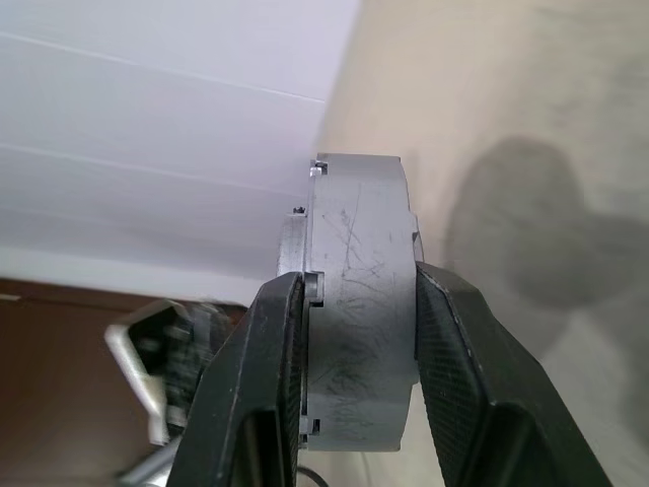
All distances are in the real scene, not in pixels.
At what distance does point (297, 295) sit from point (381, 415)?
0.039 metres

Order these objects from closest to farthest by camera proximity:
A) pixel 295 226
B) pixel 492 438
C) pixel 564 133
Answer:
1. pixel 492 438
2. pixel 295 226
3. pixel 564 133

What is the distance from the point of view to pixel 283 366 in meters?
0.065

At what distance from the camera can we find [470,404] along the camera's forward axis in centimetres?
6.2

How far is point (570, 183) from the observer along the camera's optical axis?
0.447 feet

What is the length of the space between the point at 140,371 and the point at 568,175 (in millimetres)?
240

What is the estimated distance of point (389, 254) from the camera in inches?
3.66

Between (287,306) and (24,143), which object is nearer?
(287,306)

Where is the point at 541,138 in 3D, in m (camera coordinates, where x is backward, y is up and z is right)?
(-0.156, 0.041, 0.087)

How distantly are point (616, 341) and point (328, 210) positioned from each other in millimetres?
87

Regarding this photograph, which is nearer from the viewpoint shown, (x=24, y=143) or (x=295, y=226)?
(x=295, y=226)

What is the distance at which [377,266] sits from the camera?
9.2 centimetres

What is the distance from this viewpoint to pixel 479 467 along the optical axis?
2.51 inches

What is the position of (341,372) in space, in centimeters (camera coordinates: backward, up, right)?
(-9.0, -2.9, 0.5)

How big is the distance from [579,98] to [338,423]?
13.6 cm

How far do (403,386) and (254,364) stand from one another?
0.042 m

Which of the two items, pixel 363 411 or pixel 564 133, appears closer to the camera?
pixel 363 411

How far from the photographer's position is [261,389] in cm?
6.1

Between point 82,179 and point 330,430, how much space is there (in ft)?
3.386

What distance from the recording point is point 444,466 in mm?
73

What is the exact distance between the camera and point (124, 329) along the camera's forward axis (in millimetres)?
240

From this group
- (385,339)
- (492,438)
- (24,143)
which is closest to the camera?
(492,438)

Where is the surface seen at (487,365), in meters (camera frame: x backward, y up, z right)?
(-0.063, -0.019, 0.026)
